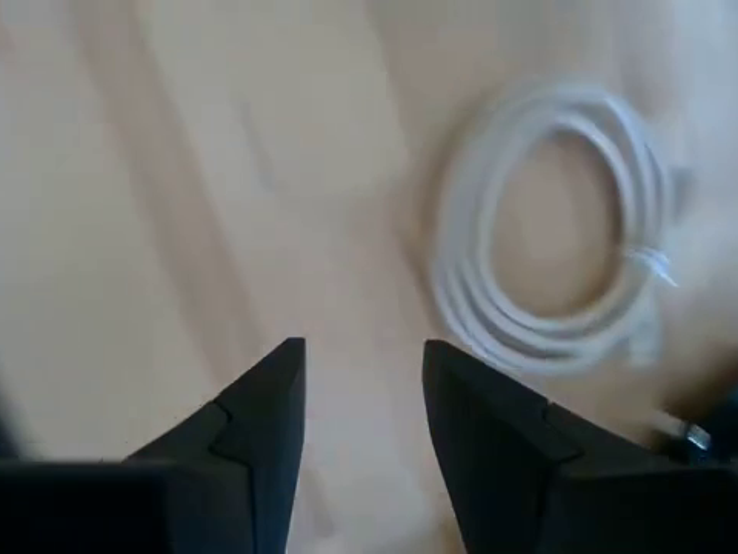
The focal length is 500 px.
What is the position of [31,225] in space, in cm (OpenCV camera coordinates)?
(-12.2, -1.9, 16.9)

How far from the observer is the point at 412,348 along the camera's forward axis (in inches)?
9.41

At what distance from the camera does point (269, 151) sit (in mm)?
206

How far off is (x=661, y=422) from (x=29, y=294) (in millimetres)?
340

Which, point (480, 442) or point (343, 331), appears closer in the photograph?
point (480, 442)

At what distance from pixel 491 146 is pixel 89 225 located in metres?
0.185

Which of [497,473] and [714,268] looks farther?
[714,268]

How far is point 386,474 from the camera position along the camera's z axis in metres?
0.237

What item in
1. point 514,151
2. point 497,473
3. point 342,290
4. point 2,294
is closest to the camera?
point 497,473

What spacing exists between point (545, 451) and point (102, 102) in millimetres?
187

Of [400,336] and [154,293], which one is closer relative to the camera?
[154,293]

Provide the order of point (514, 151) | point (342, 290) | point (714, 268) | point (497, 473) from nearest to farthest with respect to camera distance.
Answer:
point (497, 473)
point (342, 290)
point (514, 151)
point (714, 268)

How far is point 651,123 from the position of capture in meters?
0.298

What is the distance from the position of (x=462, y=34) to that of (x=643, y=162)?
0.121m

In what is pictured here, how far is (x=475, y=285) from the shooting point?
0.803 feet

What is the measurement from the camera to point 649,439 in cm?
31.0

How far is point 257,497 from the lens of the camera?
0.059 m

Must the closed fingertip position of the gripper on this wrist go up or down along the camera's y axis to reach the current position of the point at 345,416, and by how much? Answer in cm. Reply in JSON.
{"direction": "down", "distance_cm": 4.5}

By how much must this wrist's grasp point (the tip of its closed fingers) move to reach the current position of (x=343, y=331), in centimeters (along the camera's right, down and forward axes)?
(-1.2, 0.6, 11.4)

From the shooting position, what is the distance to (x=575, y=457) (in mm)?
63

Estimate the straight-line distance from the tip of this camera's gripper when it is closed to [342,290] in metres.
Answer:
0.114

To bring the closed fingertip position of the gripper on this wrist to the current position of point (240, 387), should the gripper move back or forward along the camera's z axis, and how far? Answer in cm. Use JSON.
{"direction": "back", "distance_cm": 3.2}

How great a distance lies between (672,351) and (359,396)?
205 millimetres

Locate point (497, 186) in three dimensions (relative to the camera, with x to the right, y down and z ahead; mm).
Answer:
(62, -44, 252)

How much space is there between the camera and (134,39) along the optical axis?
180 millimetres

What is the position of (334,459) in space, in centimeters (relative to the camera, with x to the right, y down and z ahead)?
(-1.6, 8.2, 22.5)

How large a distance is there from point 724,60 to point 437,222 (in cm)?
22.5
